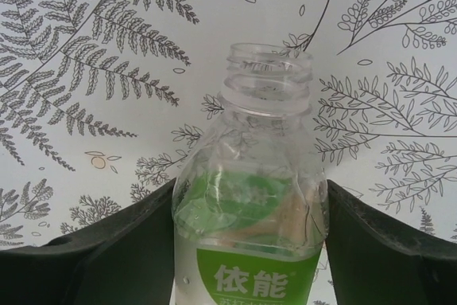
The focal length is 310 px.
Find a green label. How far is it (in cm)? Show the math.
Position in the image: (262, 292)
Endpoints: (208, 291), (308, 294)
Span in the image = sqrt((308 - 208)^2 + (294 - 291)^2) = 100 px
True span ≈ 3.8 cm
Distance = focal length * true span / span in the image = 310 * 3.8 / 100 = 11.8 cm
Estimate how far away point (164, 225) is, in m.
0.113
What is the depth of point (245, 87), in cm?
13.6
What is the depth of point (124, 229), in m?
0.084
